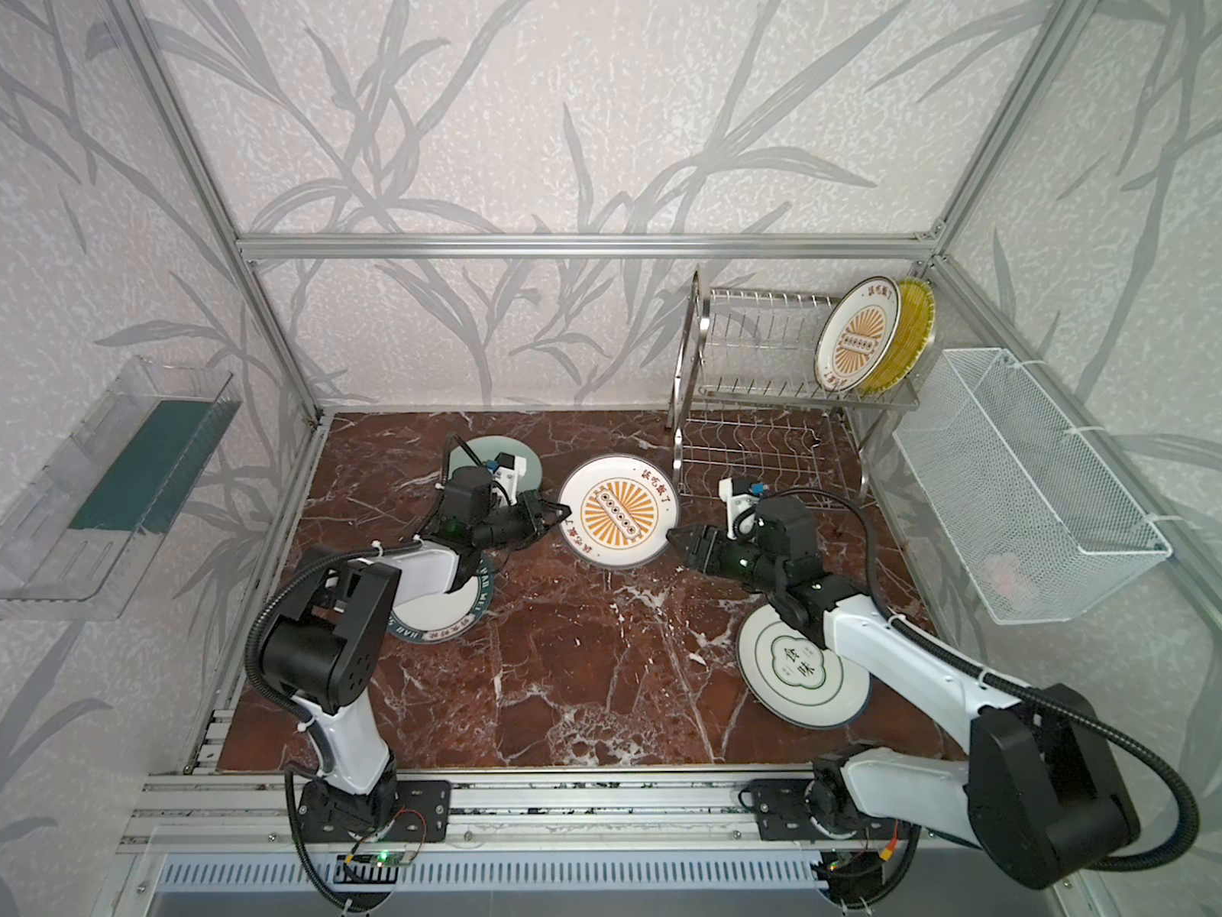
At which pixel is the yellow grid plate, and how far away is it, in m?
(918, 309), 0.807 m
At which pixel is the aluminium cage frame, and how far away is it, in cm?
(248, 247), 96.1 cm
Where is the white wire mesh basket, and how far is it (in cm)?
(1063, 545), 61.2 cm
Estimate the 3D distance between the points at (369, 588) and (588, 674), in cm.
47.8
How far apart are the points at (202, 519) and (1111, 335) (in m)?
1.303
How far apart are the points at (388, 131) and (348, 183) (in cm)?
11.2
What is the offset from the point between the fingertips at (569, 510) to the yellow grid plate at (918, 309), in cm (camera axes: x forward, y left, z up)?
-11.0, -49.9, 29.8
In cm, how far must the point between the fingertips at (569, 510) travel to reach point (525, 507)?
11.0
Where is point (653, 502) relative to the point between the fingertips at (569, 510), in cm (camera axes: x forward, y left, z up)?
0.0, -13.7, 1.4
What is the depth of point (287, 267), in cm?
101.3
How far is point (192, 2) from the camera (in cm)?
72.6
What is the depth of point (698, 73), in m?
0.794
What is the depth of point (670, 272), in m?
1.038
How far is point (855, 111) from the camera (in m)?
0.831
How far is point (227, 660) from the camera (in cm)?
93.7
